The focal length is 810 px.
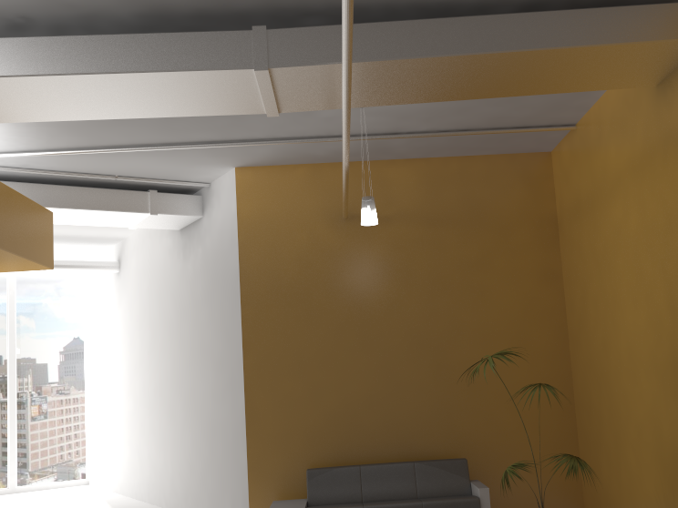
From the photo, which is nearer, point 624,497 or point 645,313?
point 645,313

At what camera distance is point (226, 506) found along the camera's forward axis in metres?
10.2

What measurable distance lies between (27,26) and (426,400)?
6071 mm

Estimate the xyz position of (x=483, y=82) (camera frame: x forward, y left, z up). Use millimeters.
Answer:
(6484, -1162, 1379)

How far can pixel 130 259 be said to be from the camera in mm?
14221

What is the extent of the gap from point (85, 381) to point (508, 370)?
33.2 ft

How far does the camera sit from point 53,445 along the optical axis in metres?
16.3

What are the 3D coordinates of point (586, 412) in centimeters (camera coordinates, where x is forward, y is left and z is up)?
(934, -291, -187)

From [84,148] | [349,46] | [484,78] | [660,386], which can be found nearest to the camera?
[349,46]

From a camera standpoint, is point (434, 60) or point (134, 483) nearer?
point (434, 60)

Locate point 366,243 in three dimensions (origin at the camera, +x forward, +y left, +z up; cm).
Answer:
(1012, -35, 13)

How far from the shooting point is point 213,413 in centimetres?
1069

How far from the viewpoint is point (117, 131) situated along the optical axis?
8.66 meters

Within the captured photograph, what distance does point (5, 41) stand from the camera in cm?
592

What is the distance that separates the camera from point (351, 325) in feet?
32.7

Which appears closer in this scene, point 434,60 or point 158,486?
point 434,60

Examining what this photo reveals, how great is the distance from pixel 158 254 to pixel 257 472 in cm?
455

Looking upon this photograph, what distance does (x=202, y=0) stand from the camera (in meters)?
5.87

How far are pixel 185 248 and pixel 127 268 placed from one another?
303cm

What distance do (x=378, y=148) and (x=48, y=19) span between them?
4567 mm

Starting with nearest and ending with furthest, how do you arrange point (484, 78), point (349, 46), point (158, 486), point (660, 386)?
point (349, 46)
point (484, 78)
point (660, 386)
point (158, 486)

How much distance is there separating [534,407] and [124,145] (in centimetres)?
574

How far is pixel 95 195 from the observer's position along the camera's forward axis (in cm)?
1052
